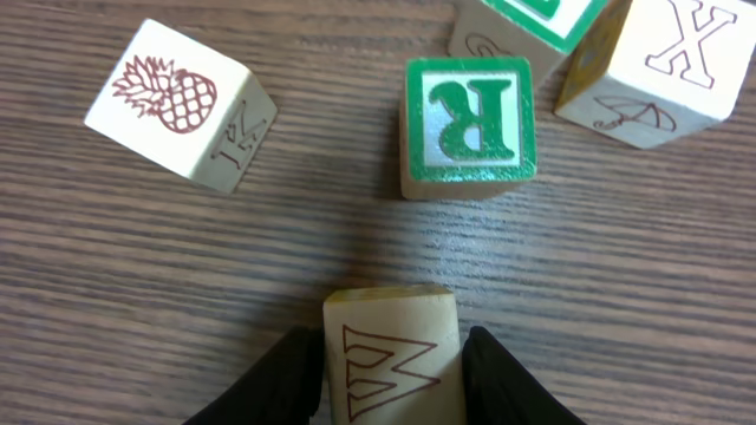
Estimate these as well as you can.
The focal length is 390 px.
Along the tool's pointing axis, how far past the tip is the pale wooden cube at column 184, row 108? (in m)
0.021 m
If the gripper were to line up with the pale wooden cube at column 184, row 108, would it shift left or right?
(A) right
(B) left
(B) left
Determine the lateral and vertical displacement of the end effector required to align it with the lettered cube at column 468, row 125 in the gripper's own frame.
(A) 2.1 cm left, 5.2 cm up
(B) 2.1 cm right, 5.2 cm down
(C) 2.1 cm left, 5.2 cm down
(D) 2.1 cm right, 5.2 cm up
(D) 2.1 cm right, 5.2 cm up
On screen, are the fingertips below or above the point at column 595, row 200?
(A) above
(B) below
(B) below
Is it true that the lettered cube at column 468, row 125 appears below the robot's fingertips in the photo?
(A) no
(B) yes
(A) no
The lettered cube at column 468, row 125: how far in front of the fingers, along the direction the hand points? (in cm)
1.7 cm
